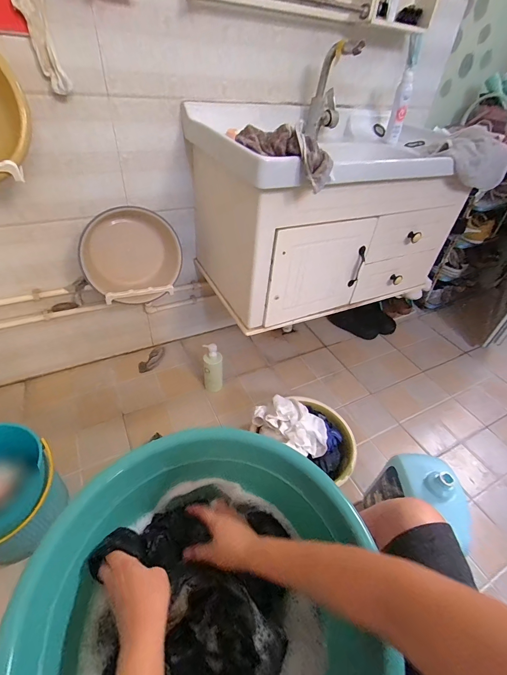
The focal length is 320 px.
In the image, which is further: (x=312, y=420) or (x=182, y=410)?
(x=182, y=410)

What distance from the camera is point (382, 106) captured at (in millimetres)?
1142

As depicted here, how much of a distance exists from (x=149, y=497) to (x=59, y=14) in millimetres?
1004

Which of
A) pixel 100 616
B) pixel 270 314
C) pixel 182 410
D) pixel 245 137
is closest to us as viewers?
pixel 100 616

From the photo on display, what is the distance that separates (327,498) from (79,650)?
1.235ft

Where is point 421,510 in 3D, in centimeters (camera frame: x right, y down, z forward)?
(28.2, 29.2, 53.4)

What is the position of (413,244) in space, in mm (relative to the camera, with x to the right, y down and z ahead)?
(507, -295, 1005)

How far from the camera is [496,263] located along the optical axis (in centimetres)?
176.6

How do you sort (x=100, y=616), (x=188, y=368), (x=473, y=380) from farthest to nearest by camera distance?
1. (x=473, y=380)
2. (x=188, y=368)
3. (x=100, y=616)

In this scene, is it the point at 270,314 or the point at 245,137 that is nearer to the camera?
the point at 245,137

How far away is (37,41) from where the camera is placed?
0.683 meters

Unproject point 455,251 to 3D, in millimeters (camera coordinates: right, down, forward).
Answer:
(994, -425, 1562)

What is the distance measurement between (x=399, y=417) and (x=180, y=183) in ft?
3.734

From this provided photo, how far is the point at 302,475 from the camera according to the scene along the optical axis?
0.483m

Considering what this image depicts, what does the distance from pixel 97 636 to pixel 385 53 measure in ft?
5.247

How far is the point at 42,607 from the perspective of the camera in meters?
0.367

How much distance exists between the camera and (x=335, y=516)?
17.97 inches

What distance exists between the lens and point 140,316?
1.313 meters

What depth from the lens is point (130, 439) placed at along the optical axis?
1086mm

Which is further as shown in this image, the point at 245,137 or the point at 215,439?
the point at 245,137

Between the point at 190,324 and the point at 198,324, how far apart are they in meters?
0.038

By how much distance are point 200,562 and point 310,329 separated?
3.941 feet

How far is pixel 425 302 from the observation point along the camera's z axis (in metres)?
1.763
